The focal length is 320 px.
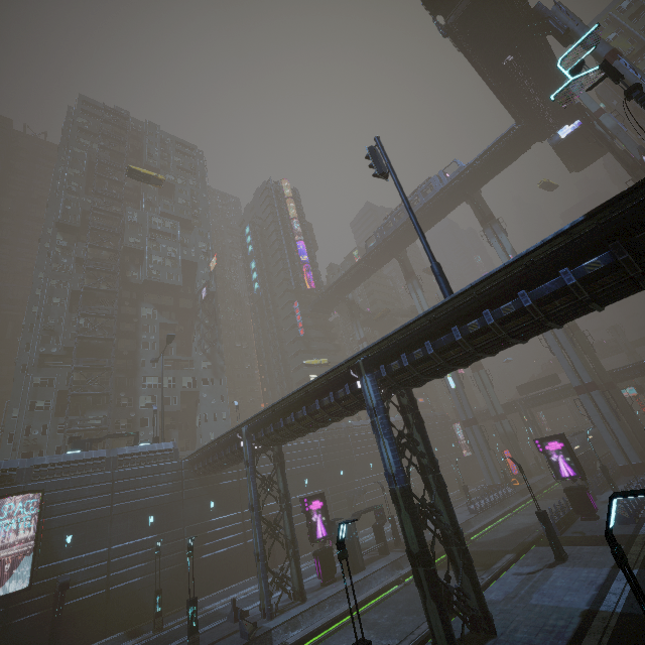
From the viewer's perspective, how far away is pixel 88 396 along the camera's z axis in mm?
41406

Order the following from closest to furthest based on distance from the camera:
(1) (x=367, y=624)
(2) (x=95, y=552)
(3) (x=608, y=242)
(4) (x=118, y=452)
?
(3) (x=608, y=242)
(1) (x=367, y=624)
(2) (x=95, y=552)
(4) (x=118, y=452)

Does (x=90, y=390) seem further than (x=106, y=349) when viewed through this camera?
No

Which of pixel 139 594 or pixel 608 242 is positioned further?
pixel 139 594

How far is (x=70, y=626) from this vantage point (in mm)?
23938

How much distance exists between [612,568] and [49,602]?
36.3 metres

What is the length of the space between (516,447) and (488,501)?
62.2 ft

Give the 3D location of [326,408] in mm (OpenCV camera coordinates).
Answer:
(204, 4989, 18672)

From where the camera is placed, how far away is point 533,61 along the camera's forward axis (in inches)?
1357

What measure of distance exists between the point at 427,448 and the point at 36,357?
4944 cm

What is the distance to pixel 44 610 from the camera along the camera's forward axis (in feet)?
77.1

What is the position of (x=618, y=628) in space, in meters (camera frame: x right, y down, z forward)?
(10.63, 10.99, 11.59)

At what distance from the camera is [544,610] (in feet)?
45.5

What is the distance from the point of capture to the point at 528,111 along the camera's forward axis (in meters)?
39.7

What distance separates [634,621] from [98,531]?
34712mm

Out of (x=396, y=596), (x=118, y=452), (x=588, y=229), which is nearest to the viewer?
(x=588, y=229)

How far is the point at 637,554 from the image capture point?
16.8m

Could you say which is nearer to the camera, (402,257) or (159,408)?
(159,408)

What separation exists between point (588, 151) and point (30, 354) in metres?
84.7

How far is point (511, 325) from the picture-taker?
456 inches

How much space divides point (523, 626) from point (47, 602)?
3138 cm

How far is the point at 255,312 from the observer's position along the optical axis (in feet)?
257

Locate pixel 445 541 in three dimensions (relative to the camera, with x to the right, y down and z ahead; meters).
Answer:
(5.63, 10.00, 14.72)
